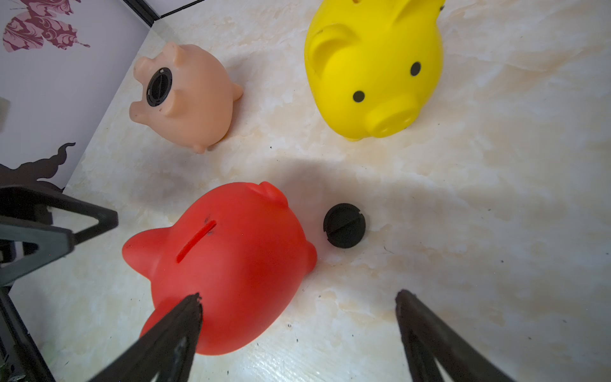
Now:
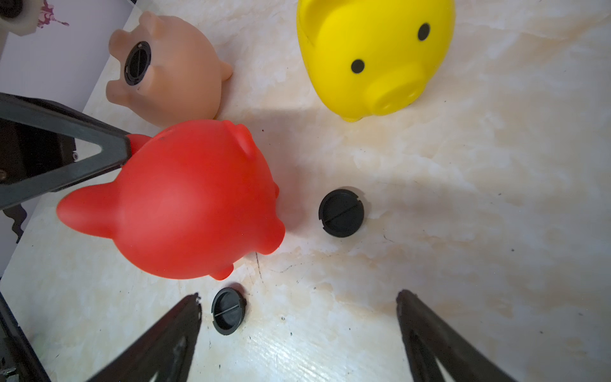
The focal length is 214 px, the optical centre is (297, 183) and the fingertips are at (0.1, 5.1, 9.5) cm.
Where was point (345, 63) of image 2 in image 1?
[347, 93]
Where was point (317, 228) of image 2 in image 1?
[322, 240]
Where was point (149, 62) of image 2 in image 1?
[170, 86]
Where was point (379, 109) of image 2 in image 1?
[378, 132]
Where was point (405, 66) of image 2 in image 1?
[400, 96]
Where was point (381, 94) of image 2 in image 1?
[379, 120]
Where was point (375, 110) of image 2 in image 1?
[375, 133]
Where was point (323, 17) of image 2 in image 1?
[328, 56]
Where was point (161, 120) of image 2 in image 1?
[178, 138]
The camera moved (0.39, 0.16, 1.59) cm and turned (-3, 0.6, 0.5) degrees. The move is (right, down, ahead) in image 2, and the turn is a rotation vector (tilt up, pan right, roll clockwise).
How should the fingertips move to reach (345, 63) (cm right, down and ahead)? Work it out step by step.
In image 1: (347, 93)
Lens distortion: small
With the camera's turn undone = (347, 93) rotated by (3, -0.6, -0.5) degrees = (345, 79)
Parallax in y = 79 - 63 = 16 px
Pixels from centre = 79 - 183 = -104 px
Depth = (focal length · move down - pixels from centre · move ahead) / parallax = (214 · 0.16 - (-104) · 1.59) / 16 = (34.24 - (-165.36)) / 16 = 199.6 / 16 = 12.5 cm
Right of the camera ≈ 2.8 cm
Down from the camera ≈ -6.6 cm
From the fingertips = (right, down, depth) - fingertips = (2.8, -6.6, 12.5) - (0.1, 5.1, 9.5) = (2.7, -11.7, 3.0) cm
Between the fingers? no
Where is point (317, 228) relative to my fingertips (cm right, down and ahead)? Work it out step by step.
In image 1: (322, 240)
Lens distortion: small
With the camera's turn undone = (322, 240) rotated by (3, -0.6, -0.5) degrees = (320, 228)
Parallax in x = 320 - 317 = 3 px, too small to triangulate
Depth ≈ 19.0 cm
Right of the camera ≈ 1.8 cm
Down from the camera ≈ 3.7 cm
From the fingertips = (right, down, depth) - fingertips = (1.8, 3.7, 19.0) - (0.1, 5.1, 9.5) = (1.7, -1.4, 9.5) cm
Between the fingers? no
